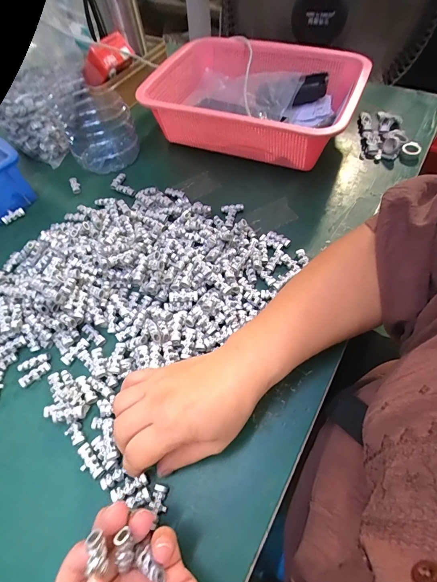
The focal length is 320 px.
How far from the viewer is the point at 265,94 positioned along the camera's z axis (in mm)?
479

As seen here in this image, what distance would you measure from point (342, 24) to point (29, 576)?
744 mm

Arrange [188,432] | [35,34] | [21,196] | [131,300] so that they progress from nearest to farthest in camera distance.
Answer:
[188,432] < [131,300] < [21,196] < [35,34]

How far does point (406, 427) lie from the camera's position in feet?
0.653

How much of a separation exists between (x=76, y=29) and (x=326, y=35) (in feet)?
1.526

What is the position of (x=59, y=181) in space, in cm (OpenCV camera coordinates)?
(-24.3, -16.8, 49.1)

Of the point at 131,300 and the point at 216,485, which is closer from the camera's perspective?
the point at 216,485

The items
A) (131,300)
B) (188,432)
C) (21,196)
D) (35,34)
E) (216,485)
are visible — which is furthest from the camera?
(35,34)

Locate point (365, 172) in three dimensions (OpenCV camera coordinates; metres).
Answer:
(0.209, -0.168, 0.456)

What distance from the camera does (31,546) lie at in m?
0.250

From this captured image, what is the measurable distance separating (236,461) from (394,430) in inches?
5.06

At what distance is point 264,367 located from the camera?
25.3 centimetres

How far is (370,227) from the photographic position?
0.295 meters

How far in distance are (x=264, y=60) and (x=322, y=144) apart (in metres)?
0.237

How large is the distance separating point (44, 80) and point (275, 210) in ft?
1.361

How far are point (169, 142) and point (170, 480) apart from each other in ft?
1.535

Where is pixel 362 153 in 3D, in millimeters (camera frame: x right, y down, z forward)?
(214, -204, 477)

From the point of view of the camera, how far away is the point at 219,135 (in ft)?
1.480

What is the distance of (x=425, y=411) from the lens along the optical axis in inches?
7.49

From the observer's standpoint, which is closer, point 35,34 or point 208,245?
point 208,245

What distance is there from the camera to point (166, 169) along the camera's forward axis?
49.1 cm

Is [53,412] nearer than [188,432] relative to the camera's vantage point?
No

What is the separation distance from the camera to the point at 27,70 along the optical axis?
491 millimetres
